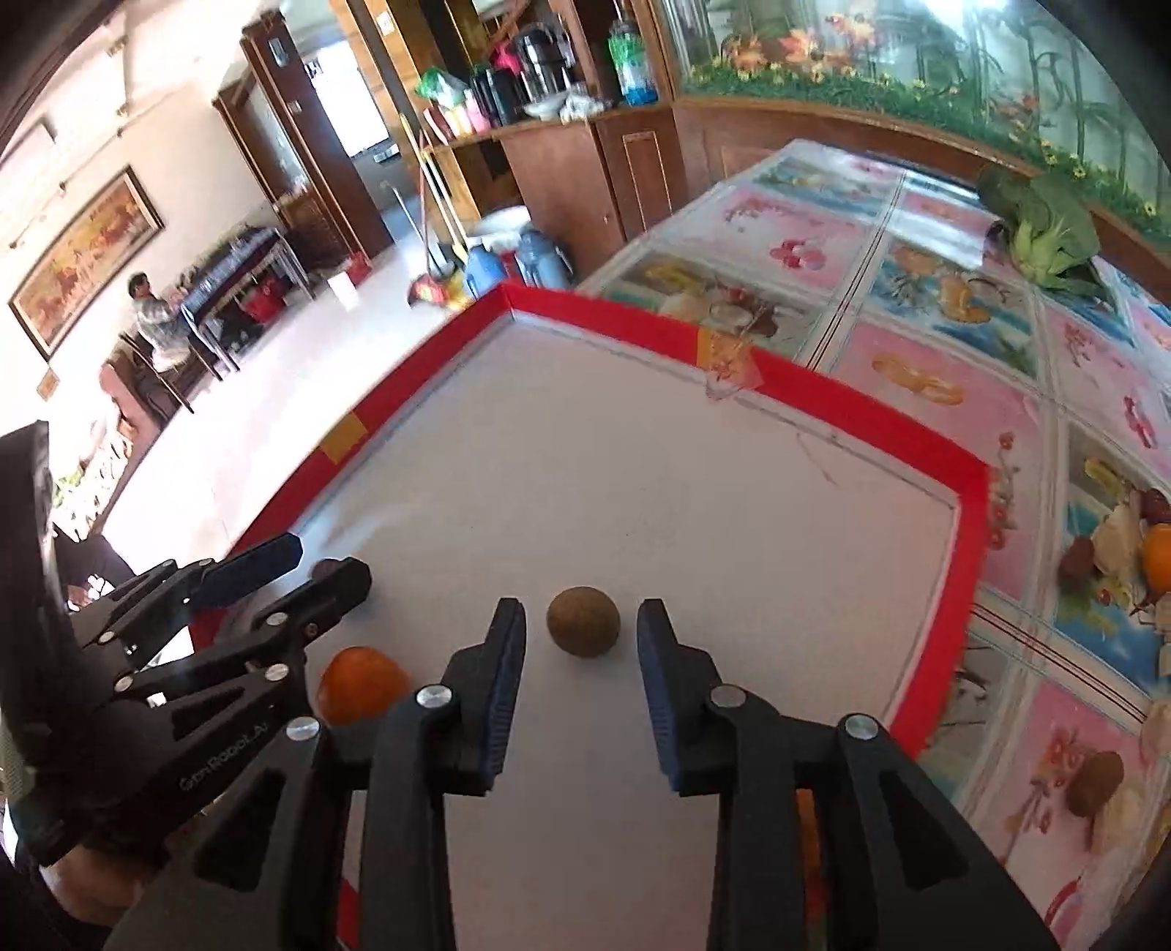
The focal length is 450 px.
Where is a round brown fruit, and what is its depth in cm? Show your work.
Pixel: (583, 619)
Edges: (547, 622), (620, 622)
Size in the image = 620 − 547 = 73 px
Physical size ≈ 2.2 cm
Depth = focal length × physical size / size in the image = 450 × 2.2 / 73 = 13.6 cm
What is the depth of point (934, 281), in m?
0.21
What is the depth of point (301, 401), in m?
1.86
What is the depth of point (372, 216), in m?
2.67
